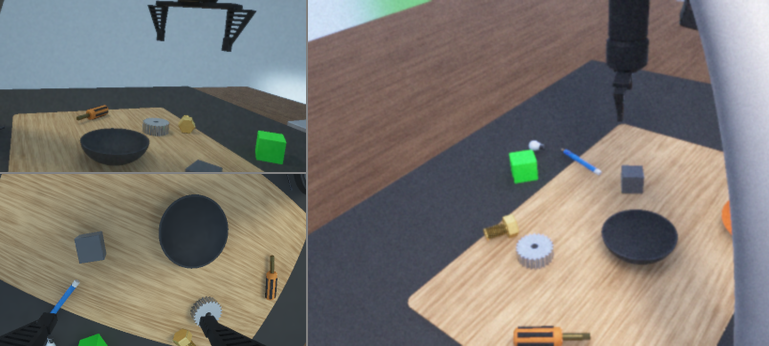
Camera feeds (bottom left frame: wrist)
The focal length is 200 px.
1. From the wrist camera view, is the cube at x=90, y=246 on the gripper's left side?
Yes.
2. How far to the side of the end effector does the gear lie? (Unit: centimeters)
For the gear: 13.1 cm right.
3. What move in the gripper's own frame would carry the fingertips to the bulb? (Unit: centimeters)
15.3 cm left, 18.0 cm down and 17.0 cm forward.
